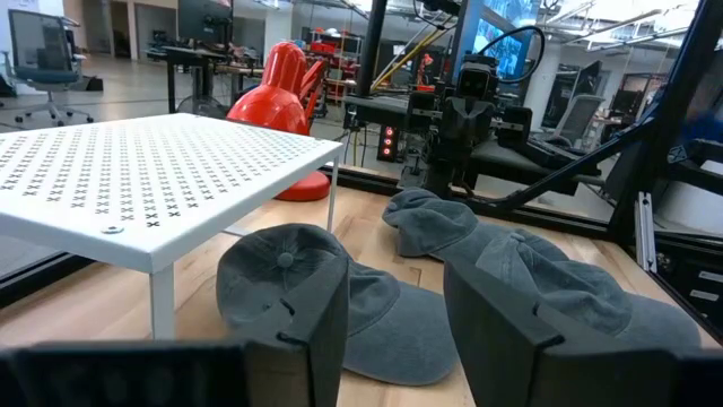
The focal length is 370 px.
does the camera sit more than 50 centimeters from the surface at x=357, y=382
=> no
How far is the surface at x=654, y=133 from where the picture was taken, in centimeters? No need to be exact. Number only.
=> 65
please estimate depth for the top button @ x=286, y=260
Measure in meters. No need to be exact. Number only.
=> 0.41
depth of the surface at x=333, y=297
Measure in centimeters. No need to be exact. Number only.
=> 8
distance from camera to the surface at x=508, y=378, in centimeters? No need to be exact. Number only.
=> 7
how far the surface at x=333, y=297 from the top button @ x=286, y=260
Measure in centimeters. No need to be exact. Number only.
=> 34
